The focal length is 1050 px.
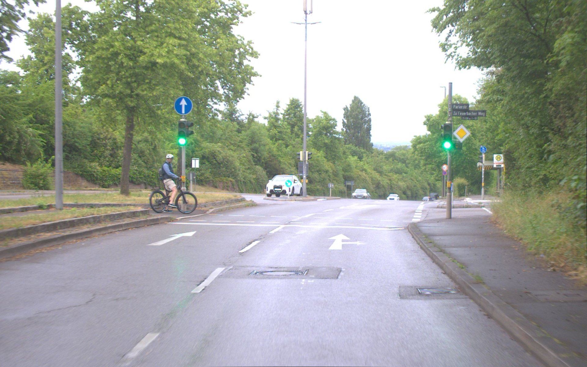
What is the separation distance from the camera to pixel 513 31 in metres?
22.7

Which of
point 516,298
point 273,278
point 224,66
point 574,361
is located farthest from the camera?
point 224,66

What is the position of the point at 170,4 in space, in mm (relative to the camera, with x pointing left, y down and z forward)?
(4001, -5754, 34629)

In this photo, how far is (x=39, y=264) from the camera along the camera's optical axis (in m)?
15.5

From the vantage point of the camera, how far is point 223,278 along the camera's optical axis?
14237 millimetres

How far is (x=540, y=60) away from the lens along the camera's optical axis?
2432cm

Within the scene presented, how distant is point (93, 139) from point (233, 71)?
34670 mm

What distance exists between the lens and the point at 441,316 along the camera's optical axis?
10.6m

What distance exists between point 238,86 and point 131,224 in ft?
62.5

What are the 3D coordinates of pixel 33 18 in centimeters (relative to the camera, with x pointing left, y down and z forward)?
(388, -242, 1577)

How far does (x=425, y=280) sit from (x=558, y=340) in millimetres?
5967

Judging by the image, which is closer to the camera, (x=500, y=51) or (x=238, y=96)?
(x=500, y=51)

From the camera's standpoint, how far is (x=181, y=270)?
49.3ft

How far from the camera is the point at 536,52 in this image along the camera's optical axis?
23882 mm

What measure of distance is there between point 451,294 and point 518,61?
13794 mm

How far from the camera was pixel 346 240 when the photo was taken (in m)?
22.1

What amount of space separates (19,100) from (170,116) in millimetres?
21902

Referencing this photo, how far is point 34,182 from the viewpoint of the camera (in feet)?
203

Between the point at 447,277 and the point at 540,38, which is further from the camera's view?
the point at 540,38

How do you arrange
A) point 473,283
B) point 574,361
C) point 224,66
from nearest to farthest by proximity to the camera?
point 574,361 → point 473,283 → point 224,66

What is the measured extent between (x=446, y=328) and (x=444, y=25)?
19331 mm

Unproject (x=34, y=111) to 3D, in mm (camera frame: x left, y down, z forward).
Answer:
(15024, -3970, 61173)

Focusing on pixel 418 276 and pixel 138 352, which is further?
pixel 418 276
